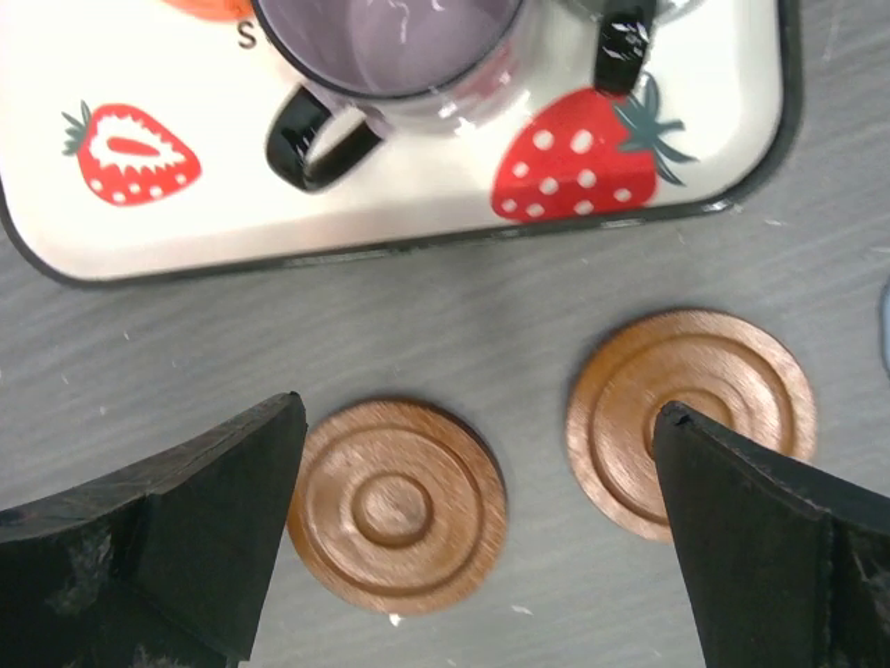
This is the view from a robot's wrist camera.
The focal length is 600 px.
Q: Does the brown coaster at (693, 358) fall inside the left half of the frame?
A: No.
Q: If the robot turned its wrist camera as little as possible so that the strawberry-print tray at (128, 105) ended up dead centre, would it turn left or right?
A: Left.
